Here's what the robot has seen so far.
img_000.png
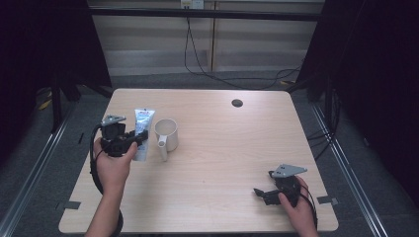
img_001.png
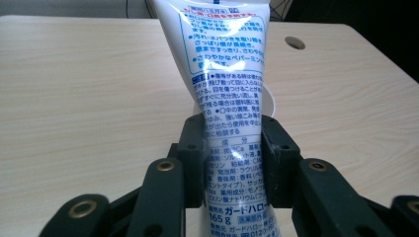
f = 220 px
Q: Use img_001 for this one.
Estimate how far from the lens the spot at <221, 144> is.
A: ~8.5 centimetres
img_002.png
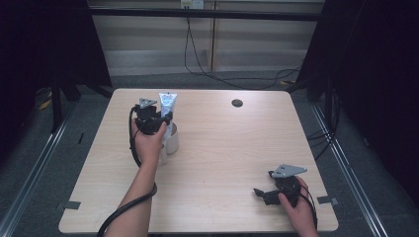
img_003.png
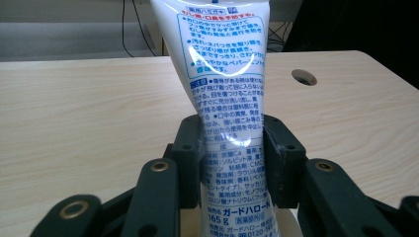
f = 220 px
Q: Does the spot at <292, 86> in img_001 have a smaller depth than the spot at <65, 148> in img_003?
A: No
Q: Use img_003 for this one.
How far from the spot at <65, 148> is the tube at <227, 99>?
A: ~21.3 centimetres
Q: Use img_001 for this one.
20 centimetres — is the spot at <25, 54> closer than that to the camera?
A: No
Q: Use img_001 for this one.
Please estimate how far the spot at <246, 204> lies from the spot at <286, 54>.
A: ~41.9 centimetres
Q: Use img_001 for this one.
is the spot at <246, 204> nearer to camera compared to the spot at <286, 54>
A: Yes
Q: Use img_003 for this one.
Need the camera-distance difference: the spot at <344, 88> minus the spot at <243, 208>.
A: ~30.7 centimetres
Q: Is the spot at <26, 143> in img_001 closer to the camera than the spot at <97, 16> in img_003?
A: Yes
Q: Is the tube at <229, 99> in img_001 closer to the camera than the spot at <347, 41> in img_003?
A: Yes
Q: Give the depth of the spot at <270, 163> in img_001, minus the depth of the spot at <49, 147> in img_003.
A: -14.2 centimetres
